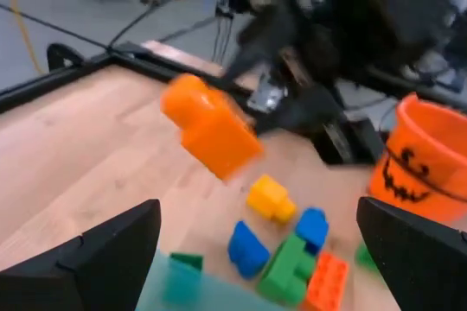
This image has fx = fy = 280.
Input: When the orange brick located at [328, 281] is dragged toward the photo's centre, which side of it trails, left or right?
Output: Right.
Input: Turning the image 90 degrees clockwise, in which half would the orange brick located at [328, 281] land, bottom or top?
Output: Bottom.
